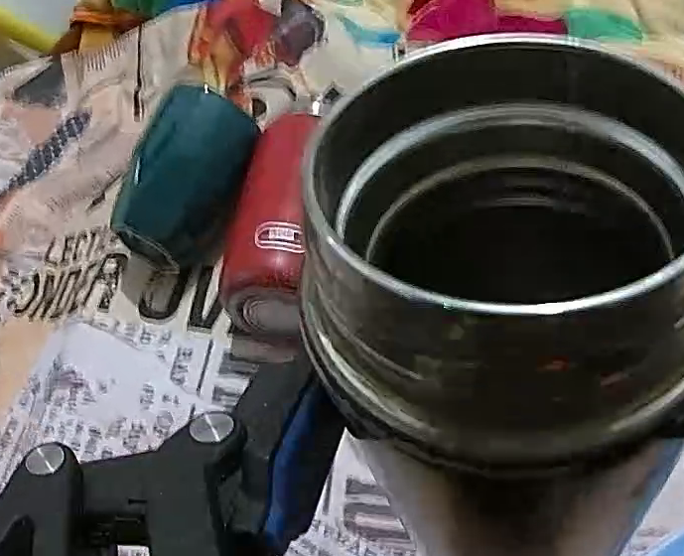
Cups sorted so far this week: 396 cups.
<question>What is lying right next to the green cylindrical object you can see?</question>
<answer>A red cylindrical object is lying right next to it.</answer>
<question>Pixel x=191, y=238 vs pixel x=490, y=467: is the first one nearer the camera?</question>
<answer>Nope.</answer>
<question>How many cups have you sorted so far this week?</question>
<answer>I have sorted 396 cups so far this week.</answer>
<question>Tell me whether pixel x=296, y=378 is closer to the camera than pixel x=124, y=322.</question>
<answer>Yep.</answer>
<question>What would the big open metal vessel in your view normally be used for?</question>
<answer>It would normally be used for holding things, such as a drink or other contents.</answer>
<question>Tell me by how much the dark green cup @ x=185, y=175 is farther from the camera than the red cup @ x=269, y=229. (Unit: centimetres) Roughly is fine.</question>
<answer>~4 cm.</answer>
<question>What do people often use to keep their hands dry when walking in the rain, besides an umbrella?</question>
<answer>Waterproof gloves</answer>
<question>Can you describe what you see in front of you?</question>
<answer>I see a large, shiny metal container with an open top close to the camera, with a green and a red cylindrical object beside it. They are over a surface printed with newspaper-style lettering, and there is colourful material in the background. Part of a black gripper shows at the lower left.</answer>
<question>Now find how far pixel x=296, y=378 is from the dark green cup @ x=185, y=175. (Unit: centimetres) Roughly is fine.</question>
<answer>~24 cm.</answer>
